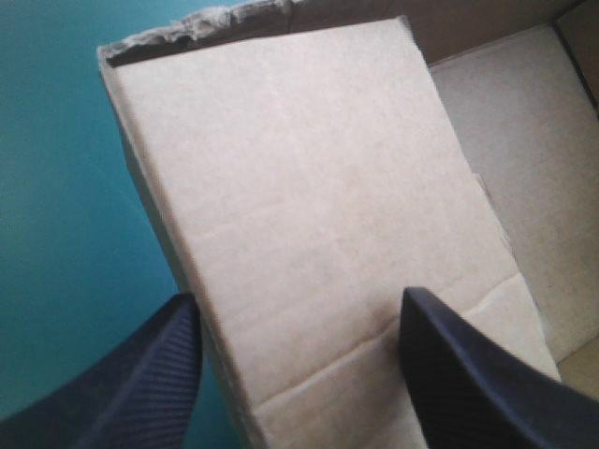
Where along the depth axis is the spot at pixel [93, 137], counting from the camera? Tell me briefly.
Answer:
Maybe 43.1 centimetres.
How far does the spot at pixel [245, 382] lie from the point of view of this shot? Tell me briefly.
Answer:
Depth: 10.9 centimetres.
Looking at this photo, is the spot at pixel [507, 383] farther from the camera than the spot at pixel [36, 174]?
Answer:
No
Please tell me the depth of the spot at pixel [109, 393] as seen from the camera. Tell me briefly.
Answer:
7.4 centimetres.
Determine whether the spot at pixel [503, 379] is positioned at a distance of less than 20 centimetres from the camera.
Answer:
Yes
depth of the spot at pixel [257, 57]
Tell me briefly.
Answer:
13.1 centimetres from the camera.
